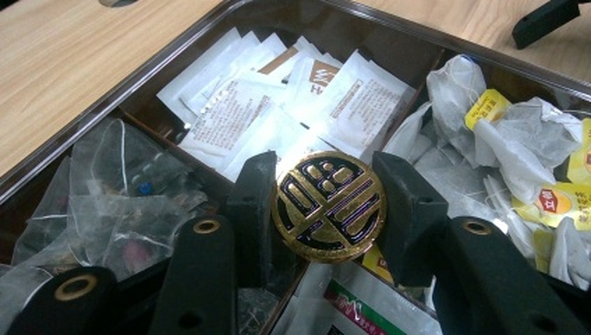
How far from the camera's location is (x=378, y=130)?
172mm

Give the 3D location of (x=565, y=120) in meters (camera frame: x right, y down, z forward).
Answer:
(0.124, -0.022, 0.138)

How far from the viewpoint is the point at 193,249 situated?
0.063m

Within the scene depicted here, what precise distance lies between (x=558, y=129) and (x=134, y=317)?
17.7cm

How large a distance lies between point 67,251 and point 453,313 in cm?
13.9

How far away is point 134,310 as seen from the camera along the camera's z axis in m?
0.062

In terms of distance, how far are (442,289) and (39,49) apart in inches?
14.13

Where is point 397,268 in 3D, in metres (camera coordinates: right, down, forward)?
(0.027, 0.027, 0.080)

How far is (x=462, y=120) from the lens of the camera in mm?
154

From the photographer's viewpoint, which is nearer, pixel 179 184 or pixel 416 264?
pixel 416 264

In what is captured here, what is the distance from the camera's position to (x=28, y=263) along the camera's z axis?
126 millimetres

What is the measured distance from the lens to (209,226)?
73 mm

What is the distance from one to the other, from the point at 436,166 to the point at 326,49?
4.36 inches

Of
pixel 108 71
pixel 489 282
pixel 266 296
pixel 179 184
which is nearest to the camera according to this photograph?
pixel 489 282

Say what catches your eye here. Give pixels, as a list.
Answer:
- round gold-and-black knob (331, 208)

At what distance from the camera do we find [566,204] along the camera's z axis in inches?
5.11

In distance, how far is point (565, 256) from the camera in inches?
4.24

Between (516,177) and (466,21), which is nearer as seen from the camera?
(516,177)
